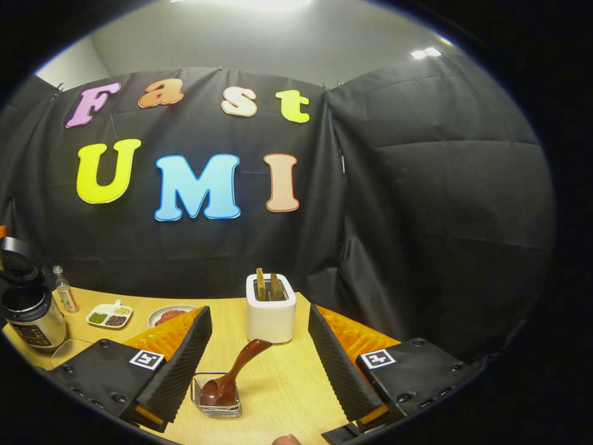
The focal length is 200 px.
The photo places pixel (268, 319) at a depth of 399 mm.
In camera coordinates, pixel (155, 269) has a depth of 637 mm.
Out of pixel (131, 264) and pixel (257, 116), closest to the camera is pixel (131, 264).
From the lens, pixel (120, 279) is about 549 mm away.
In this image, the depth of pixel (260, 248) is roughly 860 mm.
